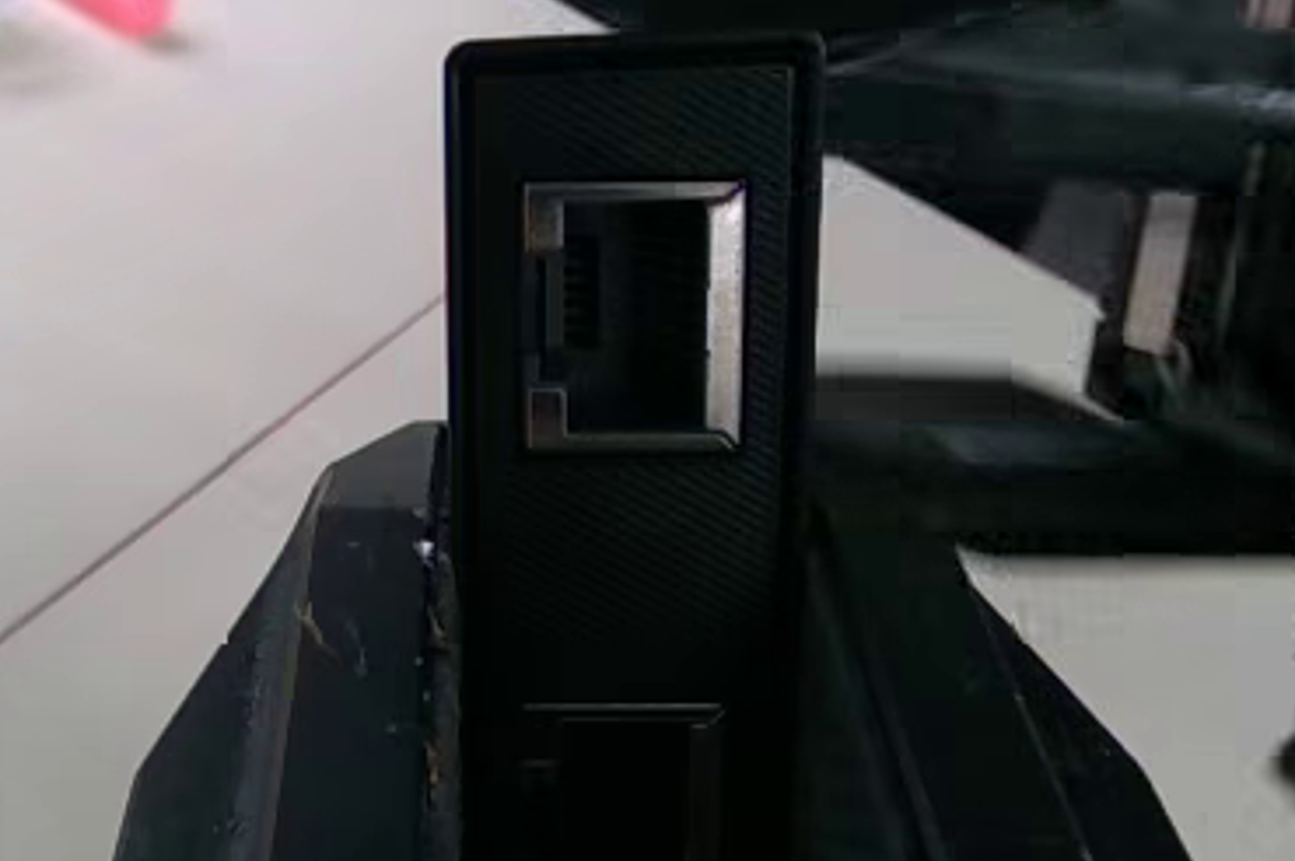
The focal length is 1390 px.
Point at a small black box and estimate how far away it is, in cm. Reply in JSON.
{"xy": [631, 120], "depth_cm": 7.9}
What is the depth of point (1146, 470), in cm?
12.8
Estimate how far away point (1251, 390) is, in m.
0.125
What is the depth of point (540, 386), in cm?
8.0
